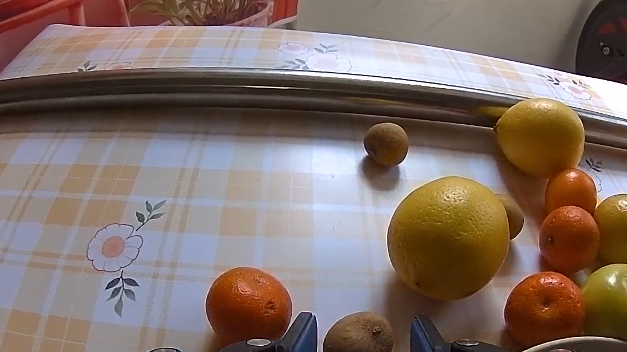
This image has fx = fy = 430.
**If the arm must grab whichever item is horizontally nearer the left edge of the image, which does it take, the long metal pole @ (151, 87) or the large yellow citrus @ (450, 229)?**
the long metal pole

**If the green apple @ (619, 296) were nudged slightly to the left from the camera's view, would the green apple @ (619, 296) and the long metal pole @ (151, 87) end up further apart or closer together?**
closer together

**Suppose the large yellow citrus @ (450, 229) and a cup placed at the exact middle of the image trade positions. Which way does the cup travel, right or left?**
right

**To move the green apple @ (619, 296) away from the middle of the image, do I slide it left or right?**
right

